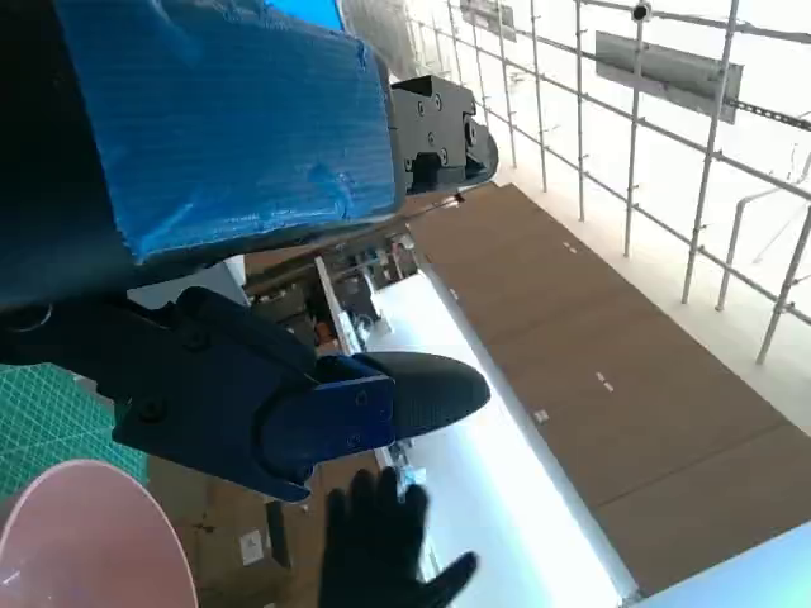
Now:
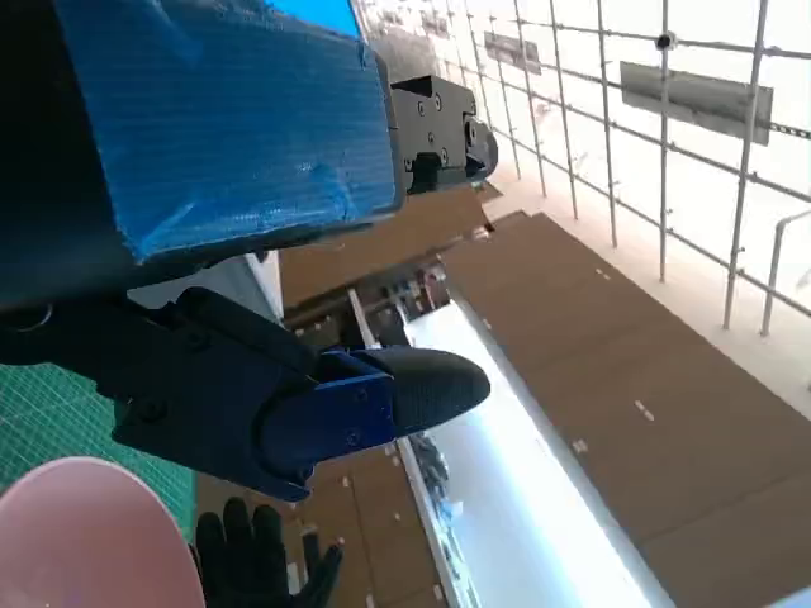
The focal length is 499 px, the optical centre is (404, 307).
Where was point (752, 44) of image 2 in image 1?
[725, 20]
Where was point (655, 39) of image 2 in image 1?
[631, 10]
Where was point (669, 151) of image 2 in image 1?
[639, 126]
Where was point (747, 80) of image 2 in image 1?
[718, 56]
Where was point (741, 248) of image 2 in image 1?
[703, 226]
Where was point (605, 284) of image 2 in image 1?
[571, 258]
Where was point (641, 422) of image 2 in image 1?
[601, 393]
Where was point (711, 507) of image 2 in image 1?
[663, 474]
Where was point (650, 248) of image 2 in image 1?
[616, 223]
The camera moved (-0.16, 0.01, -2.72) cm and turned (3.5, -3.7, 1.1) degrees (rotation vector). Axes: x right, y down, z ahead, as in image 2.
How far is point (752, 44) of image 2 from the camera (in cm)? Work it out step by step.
Same point in image 1: (725, 20)
Lens distortion: small
Without the rotation = (725, 20) rotated by (-3.5, 3.7, -1.1) degrees = (755, 41)
Parallax in x = 755 − 752 = 3 px, too small to triangulate
Estimated depth ≈ 246.5 cm
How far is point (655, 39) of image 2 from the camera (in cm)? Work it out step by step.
Same point in image 1: (631, 10)
Lens distortion: small
Without the rotation = (631, 10) rotated by (-3.5, 3.7, -1.1) degrees = (657, 37)
Parallax in x = 657 − 655 = 2 px, too small to triangulate
Estimated depth ≈ 297.5 cm
